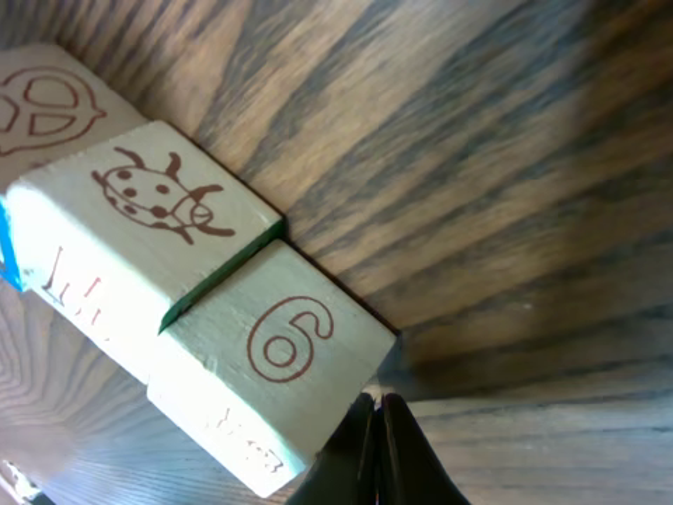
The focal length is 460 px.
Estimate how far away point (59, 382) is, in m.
0.238
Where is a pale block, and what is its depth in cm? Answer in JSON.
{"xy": [271, 355], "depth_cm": 7.7}
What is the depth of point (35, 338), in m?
0.214
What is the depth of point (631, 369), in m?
0.068
